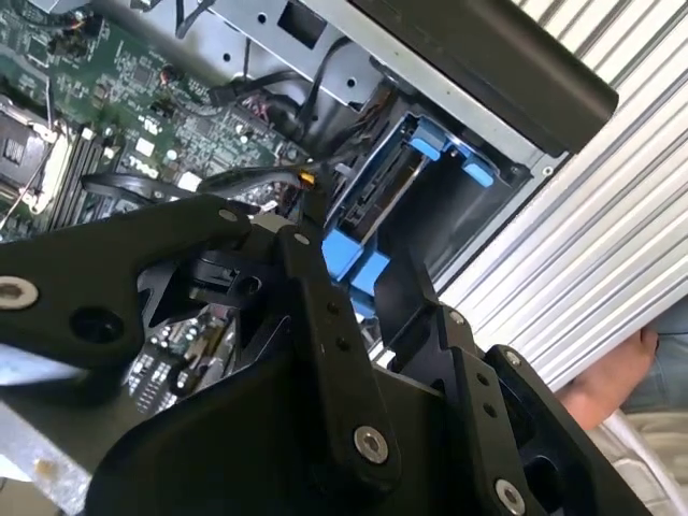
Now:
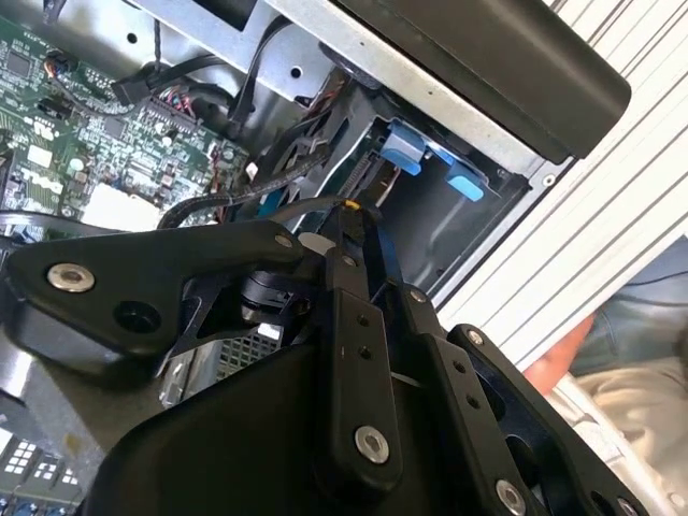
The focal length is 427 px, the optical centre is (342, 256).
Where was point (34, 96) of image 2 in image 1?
[149, 99]
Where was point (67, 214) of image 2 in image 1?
[158, 196]
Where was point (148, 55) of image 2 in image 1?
[237, 71]
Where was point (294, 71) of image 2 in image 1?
[349, 81]
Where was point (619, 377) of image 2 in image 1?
[668, 421]
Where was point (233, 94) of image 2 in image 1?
[301, 103]
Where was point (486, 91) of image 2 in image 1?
[492, 93]
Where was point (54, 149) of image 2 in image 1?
[156, 142]
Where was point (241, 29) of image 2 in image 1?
[311, 47]
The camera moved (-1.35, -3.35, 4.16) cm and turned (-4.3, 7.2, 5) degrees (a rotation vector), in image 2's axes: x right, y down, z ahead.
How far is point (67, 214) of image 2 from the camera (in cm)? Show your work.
Same point in image 1: (158, 196)
Lens distortion: small
Without the rotation = (158, 196) rotated by (4.3, -7.2, -5) degrees = (81, 178)
Parallax in y = 178 − 214 = -36 px
Pixels from centre = 178 − 256 = -78 px
Depth = (focal length × move down − pixels from centre × move ahead) ÷ parallax = (427 × (-3.35) − (-78) × 4.16) ÷ (-36) = (-1430.45 − (-324.48)) ÷ (-36) = -1105.97 ÷ (-36) = 30.7 cm
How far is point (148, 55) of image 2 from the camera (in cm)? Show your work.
Same point in image 1: (237, 71)
Lens distortion: small
Without the rotation = (237, 71) rotated by (4.3, -7.2, -5) degrees = (154, 36)
Parallax in y = 36 − 55 = -19 px
Pixels from centre = 36 − 256 = -220 px
Depth = (focal length × move down − pixels from centre × move ahead) ÷ parallax = (427 × (-3.35) − (-220) × 4.16) ÷ (-19) = (-1430.45 − (-915.2)) ÷ (-19) = -515.25 ÷ (-19) = 27.1 cm
